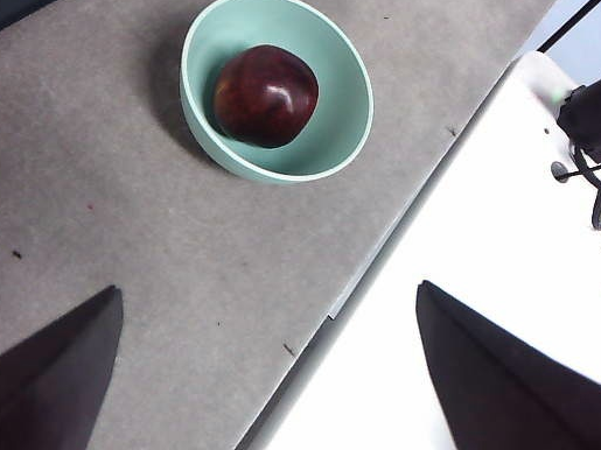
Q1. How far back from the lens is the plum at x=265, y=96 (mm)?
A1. roughly 295 mm

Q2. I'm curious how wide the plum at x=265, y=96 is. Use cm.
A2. roughly 5.9 cm

